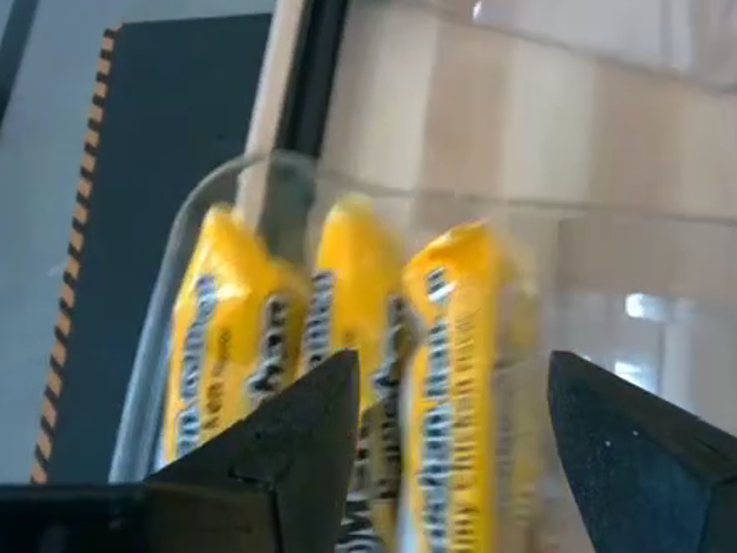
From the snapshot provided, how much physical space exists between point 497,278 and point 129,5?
5.378 ft

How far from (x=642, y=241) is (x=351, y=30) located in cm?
19.6

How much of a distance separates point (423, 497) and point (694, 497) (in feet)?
0.317

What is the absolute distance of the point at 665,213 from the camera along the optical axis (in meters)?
0.255

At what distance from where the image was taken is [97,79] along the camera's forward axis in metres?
1.429

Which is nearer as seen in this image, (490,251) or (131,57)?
(490,251)

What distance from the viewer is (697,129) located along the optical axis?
0.261 metres

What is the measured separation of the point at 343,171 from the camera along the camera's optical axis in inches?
11.47

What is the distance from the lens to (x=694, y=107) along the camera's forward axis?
26.4 cm

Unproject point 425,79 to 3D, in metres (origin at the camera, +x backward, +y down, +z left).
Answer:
(-0.295, -0.108, -0.031)

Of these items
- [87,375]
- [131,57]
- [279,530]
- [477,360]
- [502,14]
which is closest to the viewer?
[279,530]

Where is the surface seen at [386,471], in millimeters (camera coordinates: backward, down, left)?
(-156, 56, -5)

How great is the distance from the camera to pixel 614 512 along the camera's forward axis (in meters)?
0.077

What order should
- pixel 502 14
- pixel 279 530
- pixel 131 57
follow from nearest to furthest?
pixel 279 530 → pixel 502 14 → pixel 131 57

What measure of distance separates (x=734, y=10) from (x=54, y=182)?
4.854ft

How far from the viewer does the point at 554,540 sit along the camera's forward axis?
0.765 feet

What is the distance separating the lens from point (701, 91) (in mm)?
265

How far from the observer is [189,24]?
53.62 inches

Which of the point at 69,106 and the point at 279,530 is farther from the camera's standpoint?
the point at 69,106

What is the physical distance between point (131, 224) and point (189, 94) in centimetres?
33.8

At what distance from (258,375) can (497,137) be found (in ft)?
0.610

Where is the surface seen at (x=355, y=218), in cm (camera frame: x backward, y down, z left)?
(-16.3, -1.8, 0.4)

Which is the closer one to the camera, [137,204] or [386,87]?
[386,87]
